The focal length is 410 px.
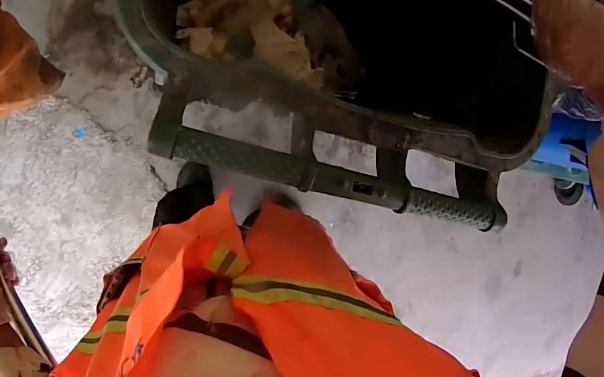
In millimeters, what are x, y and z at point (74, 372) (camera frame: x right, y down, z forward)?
(-213, 186, 328)

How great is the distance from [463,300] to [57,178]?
186.4 centimetres

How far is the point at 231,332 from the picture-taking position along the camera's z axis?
292mm

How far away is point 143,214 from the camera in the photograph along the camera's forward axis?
134.1 cm

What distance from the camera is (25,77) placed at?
78.0 cm

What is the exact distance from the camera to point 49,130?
119.4 cm

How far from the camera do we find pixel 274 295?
13.70 inches

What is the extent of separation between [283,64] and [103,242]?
952 mm

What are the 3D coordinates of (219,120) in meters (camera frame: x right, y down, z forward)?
(-0.283, -0.232, 1.382)

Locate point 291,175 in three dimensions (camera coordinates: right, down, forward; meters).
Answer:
(-0.009, -0.011, 0.364)

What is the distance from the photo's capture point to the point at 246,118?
1391 millimetres

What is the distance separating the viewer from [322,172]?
367mm

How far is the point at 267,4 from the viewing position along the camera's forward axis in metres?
0.706

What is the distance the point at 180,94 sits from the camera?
0.357 meters

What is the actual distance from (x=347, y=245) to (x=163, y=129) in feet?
4.534
